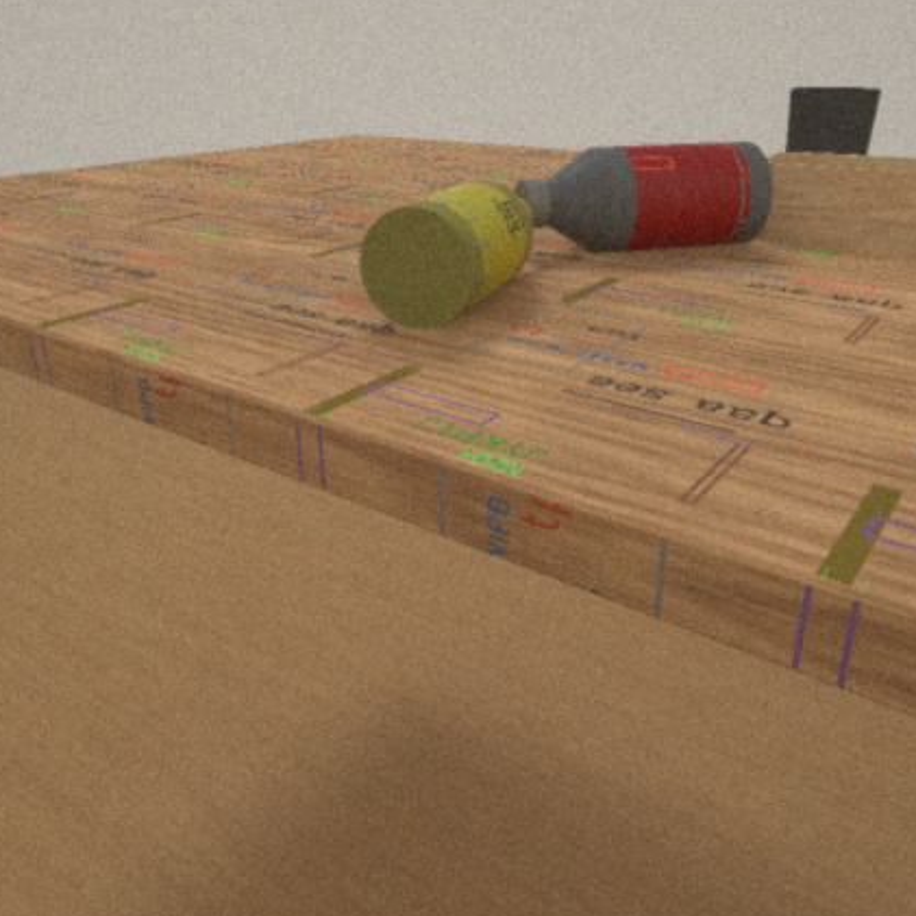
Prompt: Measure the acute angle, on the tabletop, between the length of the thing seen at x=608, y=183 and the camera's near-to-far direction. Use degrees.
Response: 75

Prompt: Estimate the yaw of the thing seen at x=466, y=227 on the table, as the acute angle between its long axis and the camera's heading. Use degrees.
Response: 22

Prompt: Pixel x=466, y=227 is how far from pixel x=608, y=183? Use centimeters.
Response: 16

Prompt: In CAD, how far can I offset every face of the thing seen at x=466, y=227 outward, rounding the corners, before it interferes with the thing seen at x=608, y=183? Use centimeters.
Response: 2

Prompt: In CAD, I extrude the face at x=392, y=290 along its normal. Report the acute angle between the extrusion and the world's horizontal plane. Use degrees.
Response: 0

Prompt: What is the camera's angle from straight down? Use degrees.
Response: 64

